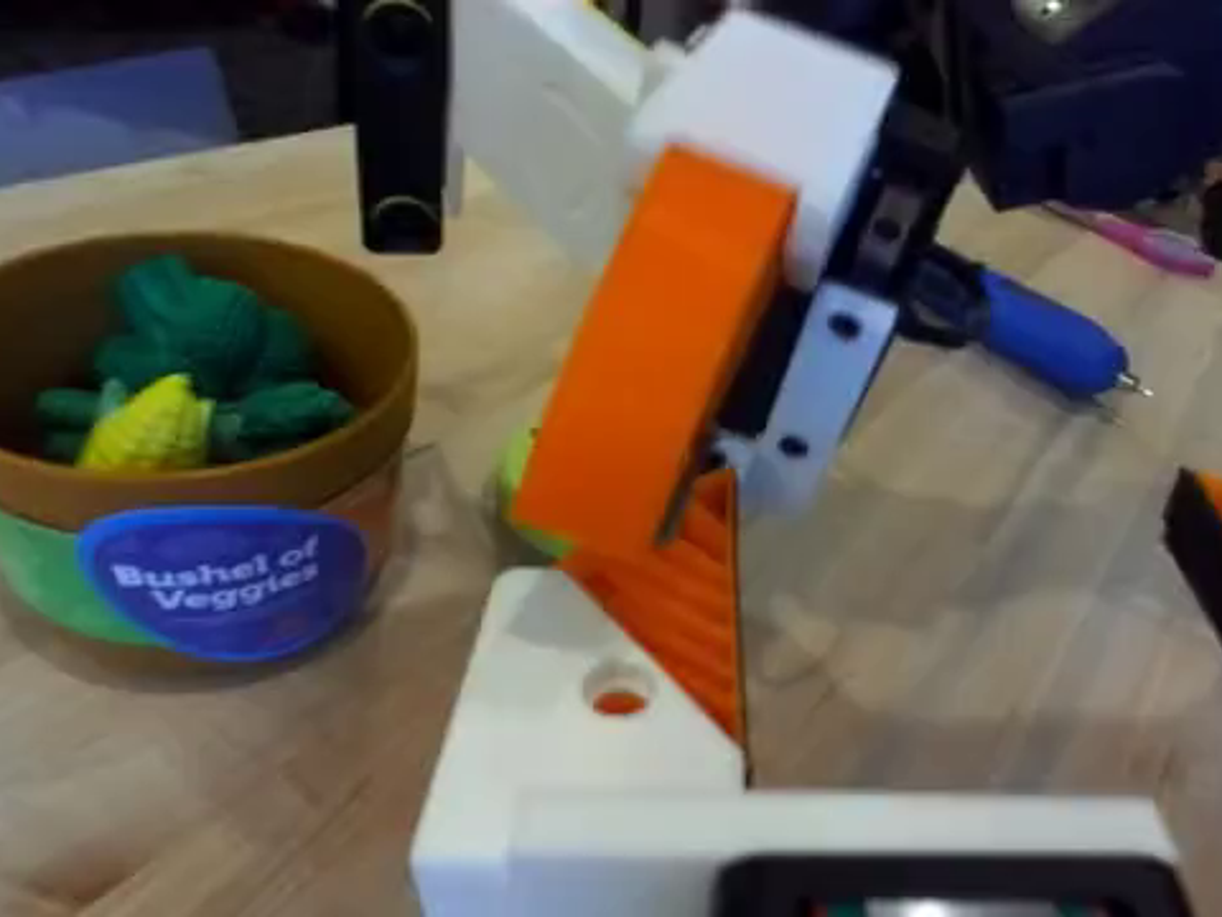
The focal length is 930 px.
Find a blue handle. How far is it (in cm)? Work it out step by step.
Pixel: (1042, 334)
Edges: (1027, 369), (1063, 307)
Size in pixels = √((1063 - 1027)² + (369 - 307)²) = 72 px
Physical size ≈ 4.4 cm
Depth = focal length · physical size / size in pixels = 930 · 4.4 / 72 = 56.8 cm
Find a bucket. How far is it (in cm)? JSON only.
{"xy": [212, 561], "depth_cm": 26.2}
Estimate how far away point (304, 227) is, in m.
0.55
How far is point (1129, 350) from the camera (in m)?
0.67
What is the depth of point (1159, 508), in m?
0.52
